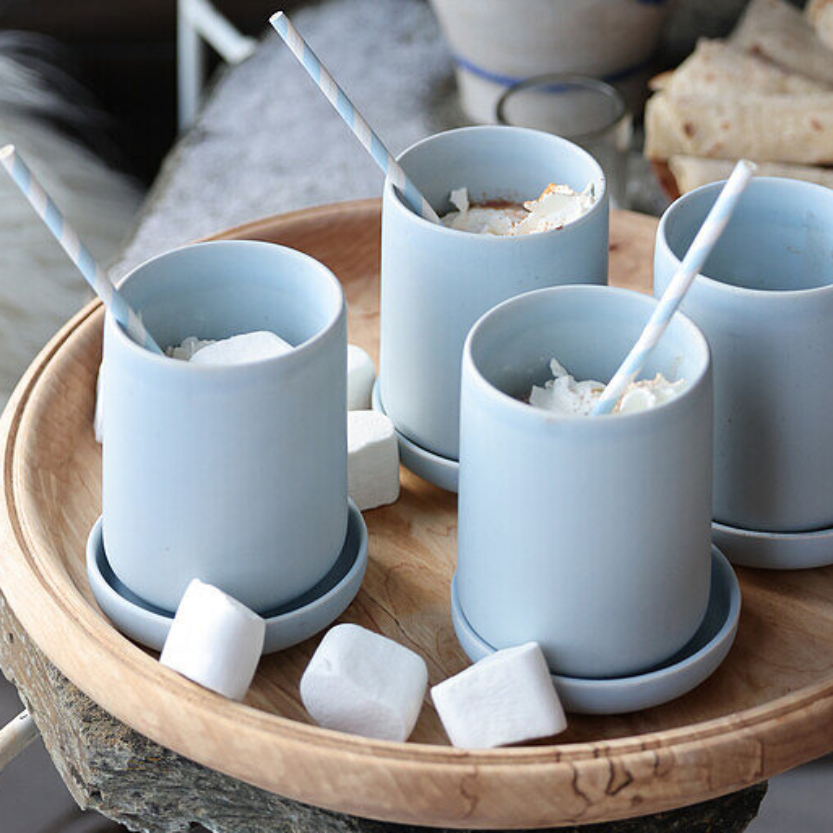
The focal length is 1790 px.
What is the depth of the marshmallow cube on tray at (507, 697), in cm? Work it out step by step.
Edge pixels: (441, 723), (553, 682)
Real size ≈ 4.4 cm
Size in pixels = √((553 − 441)² + (723 − 682)²) = 119 px
Depth = focal length × real size / size in pixels = 1790 × 4.4 / 119 = 66.2 cm
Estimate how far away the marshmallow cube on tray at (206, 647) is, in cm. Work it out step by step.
Edge pixels: (172, 621), (260, 660)
Real size ≈ 3.6 cm
Size in pixels = √((260 − 172)² + (660 − 621)²) = 96 px
Depth = focal length × real size / size in pixels = 1790 × 3.6 / 96 = 67.1 cm
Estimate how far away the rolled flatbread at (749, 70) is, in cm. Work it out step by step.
Edge pixels: (651, 86), (820, 86)
Real size ≈ 11.8 cm
Size in pixels = 820 − 651 = 169 px
Depth = focal length × real size / size in pixels = 1790 × 11.8 / 169 = 125.0 cm
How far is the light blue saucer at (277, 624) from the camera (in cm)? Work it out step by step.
Edge pixels: (87, 581), (366, 568)
Real size ≈ 11.3 cm
Size in pixels = √((366 − 87)² + (581 − 568)²) = 279 px
Depth = focal length × real size / size in pixels = 1790 × 11.3 / 279 = 72.5 cm
